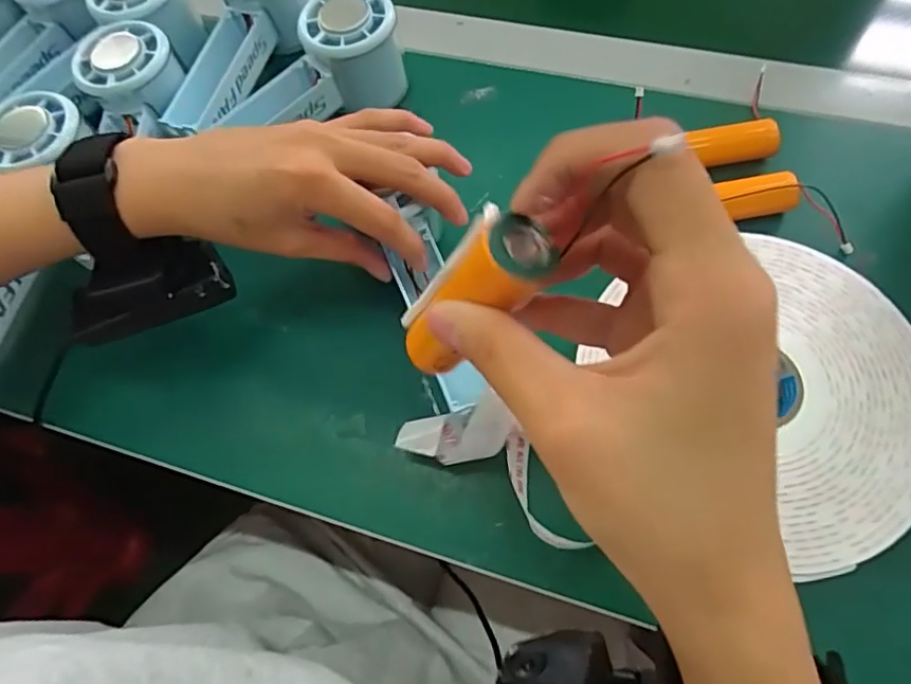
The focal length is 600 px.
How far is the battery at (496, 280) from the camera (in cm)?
17.8
